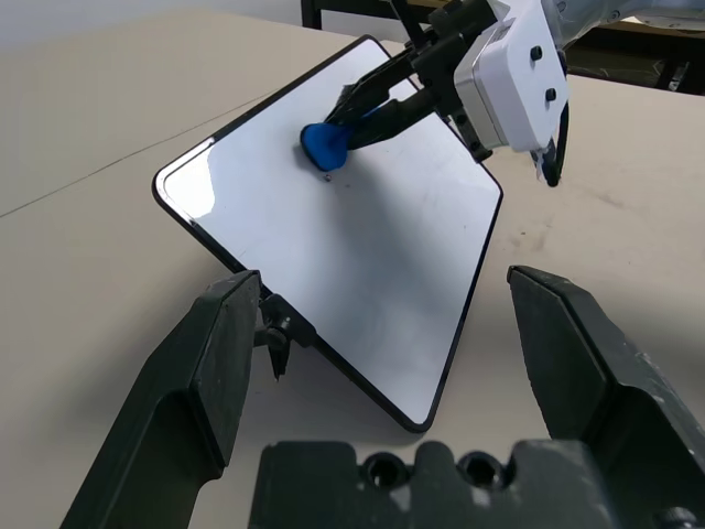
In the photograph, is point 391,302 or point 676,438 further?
point 391,302

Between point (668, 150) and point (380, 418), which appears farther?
point (668, 150)

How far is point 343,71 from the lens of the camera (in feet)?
1.163

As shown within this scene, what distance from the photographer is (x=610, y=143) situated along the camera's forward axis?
53.4 cm

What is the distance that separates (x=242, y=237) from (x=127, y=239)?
20.8 centimetres

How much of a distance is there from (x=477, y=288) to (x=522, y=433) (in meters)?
0.127

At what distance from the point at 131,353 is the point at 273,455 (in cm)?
27.6

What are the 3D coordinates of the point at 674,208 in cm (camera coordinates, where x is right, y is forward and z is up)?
(31.7, 43.2, 5.9)

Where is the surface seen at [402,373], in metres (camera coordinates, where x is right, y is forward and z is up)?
(0.028, 0.262, -0.063)

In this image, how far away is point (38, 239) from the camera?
37.7cm

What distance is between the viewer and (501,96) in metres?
0.184

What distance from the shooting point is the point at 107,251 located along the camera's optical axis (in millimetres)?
370

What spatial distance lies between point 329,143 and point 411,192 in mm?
85

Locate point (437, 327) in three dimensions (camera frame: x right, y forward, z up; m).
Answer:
(0.057, 0.301, -0.041)

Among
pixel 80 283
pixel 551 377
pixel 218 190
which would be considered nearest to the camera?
pixel 551 377

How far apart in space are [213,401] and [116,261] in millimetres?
326

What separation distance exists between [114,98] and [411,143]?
0.452 metres

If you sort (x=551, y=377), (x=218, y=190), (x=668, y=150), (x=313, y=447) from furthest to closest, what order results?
(x=668, y=150)
(x=218, y=190)
(x=551, y=377)
(x=313, y=447)

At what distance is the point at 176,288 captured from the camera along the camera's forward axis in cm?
34.1

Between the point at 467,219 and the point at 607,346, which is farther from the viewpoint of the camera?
the point at 467,219

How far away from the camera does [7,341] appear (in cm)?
29.8

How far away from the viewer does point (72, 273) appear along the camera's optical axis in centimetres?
35.0

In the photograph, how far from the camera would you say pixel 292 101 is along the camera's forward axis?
300mm
